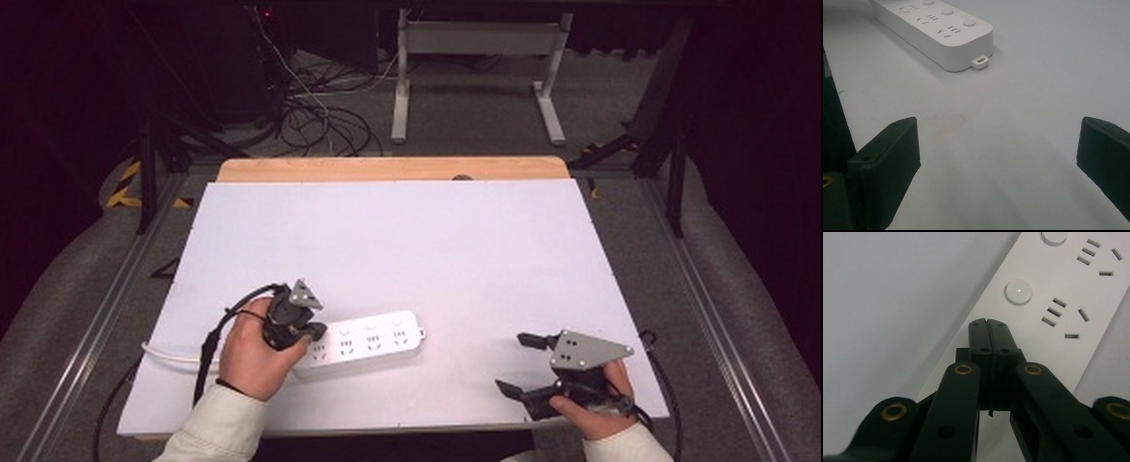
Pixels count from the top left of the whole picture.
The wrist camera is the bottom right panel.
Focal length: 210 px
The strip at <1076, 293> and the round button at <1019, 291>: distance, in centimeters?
Roughly 3.2 cm.
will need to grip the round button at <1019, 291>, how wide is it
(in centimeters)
It's about 1.5 cm across.
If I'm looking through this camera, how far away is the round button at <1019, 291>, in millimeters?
The camera is 114 mm from the round button at <1019, 291>.
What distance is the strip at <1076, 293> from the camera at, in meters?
About 0.114 m from the camera.
